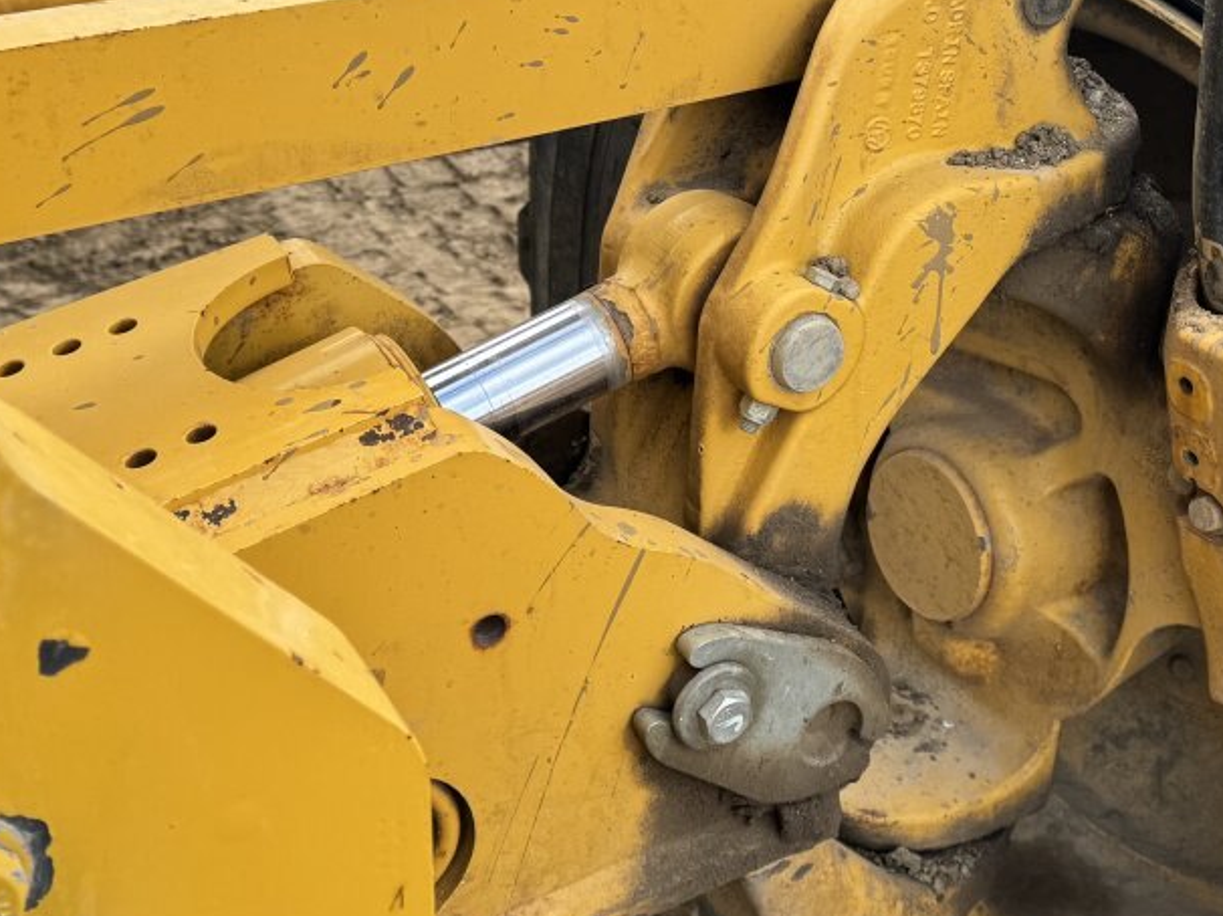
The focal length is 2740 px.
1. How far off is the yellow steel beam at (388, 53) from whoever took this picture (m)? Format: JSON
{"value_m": 1.3}
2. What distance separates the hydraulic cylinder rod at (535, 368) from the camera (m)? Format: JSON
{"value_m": 1.4}
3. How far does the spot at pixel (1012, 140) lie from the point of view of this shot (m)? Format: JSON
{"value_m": 1.4}
